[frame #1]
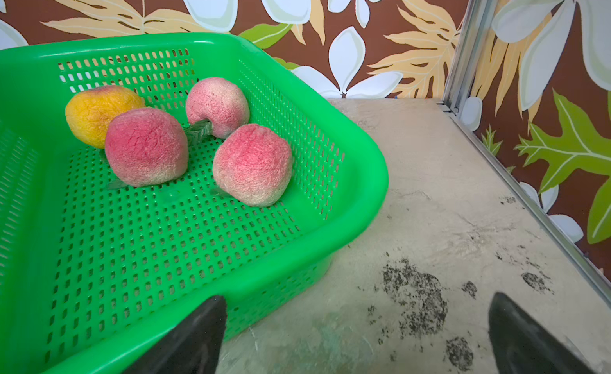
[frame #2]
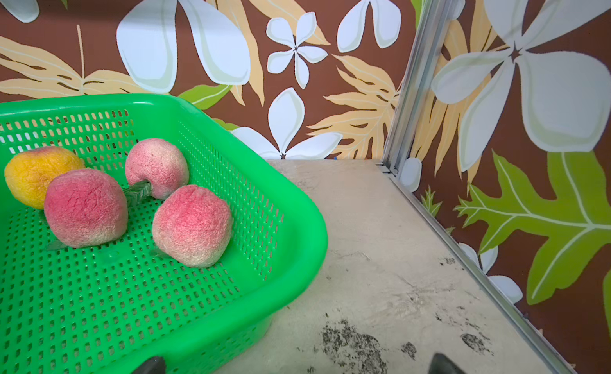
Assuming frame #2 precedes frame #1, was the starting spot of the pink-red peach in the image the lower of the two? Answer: yes
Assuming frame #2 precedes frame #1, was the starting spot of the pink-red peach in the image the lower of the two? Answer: yes
